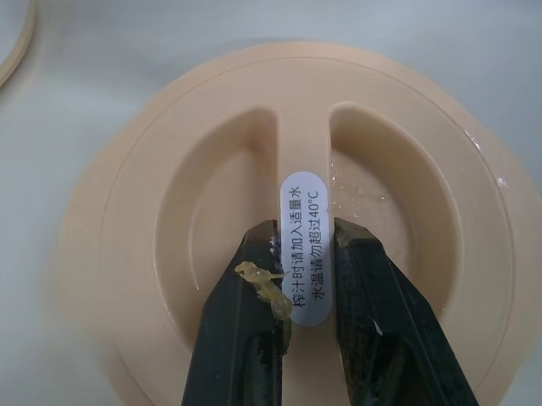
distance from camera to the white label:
3 inches.
